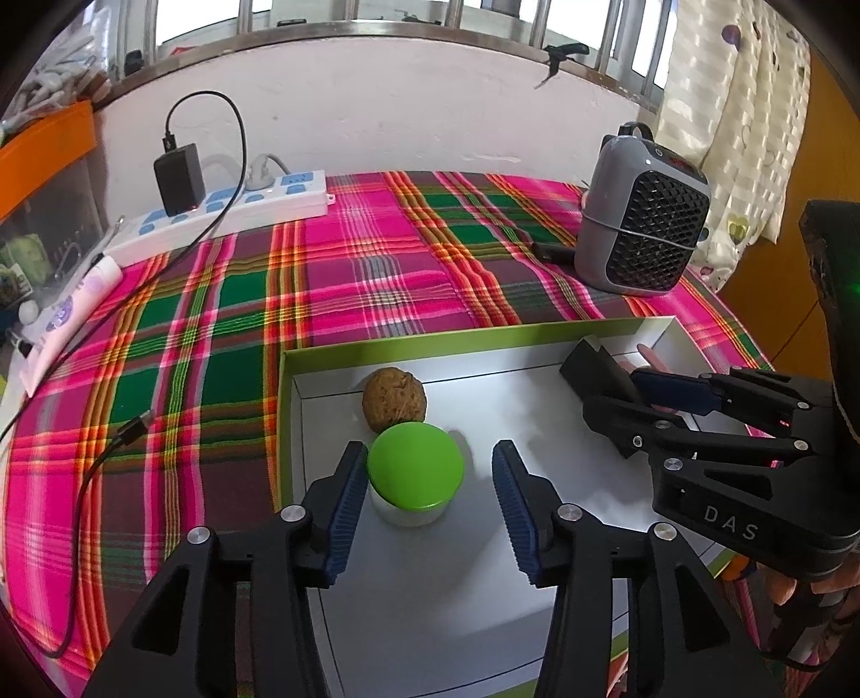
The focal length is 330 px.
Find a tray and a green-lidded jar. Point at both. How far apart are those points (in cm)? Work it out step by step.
Tray: pixel (434, 609), depth ~ 10.1 cm
Green-lidded jar: pixel (413, 461), depth ~ 11.0 cm
Difference in the image plane ~ 6.1 cm
Depth difference = 11.0 - 10.1 = 0.9 cm
Straight-line distance = sqrt(difference in the image plane**2 + depth difference**2) = sqrt(6.1**2 + 0.9**2) = 6.2 cm
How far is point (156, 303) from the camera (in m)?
0.188
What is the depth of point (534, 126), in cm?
40.7
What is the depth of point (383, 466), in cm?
10.7
